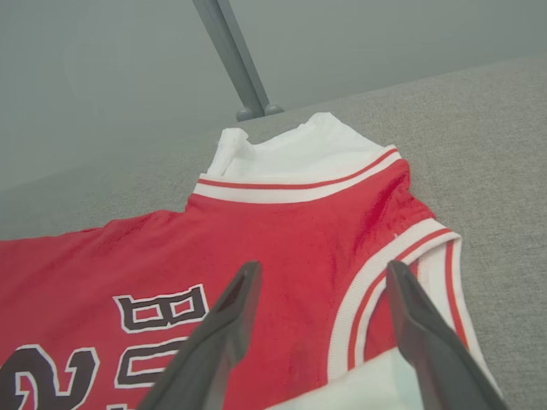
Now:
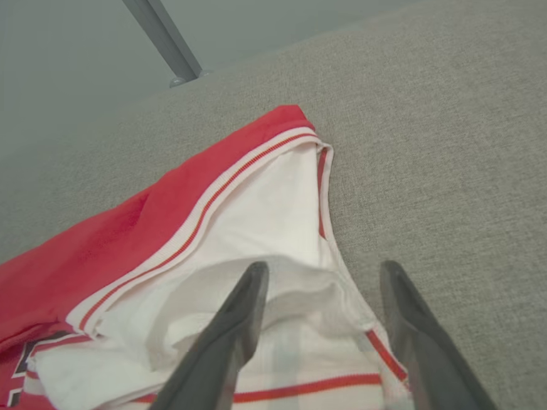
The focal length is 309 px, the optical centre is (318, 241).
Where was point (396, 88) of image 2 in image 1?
[493, 140]
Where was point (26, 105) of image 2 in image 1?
[103, 117]
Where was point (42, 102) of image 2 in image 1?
[118, 117]
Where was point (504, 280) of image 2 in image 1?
out of view
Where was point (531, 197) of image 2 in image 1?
out of view
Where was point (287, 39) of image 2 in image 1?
[352, 82]
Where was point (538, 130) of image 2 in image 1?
out of view
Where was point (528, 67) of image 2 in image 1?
out of view
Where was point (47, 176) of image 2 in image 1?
[145, 186]
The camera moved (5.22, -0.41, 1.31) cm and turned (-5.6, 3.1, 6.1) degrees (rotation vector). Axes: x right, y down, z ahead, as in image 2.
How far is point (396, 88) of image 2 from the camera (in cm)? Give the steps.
In image 1: (493, 140)
Lens distortion: small
With the camera's turn undone = (493, 140) rotated by (5.6, -3.1, -6.1) degrees = (465, 91)
Disparity in x = 465 - 396 = 69 px
Pixels from centre = 465 - 318 = 147 px
Depth = (focal length * move right - pixels from centre * move ahead) / disparity = (309 * 5.22 - 147 * 1.31) / 69 = (1612.98 - 192.57) / 69 = 1420.41 / 69 = 20.6 cm
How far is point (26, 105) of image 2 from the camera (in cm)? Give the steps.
In image 1: (103, 117)
Lens distortion: too large to triangulate
Depth by eye: about 59.5 cm
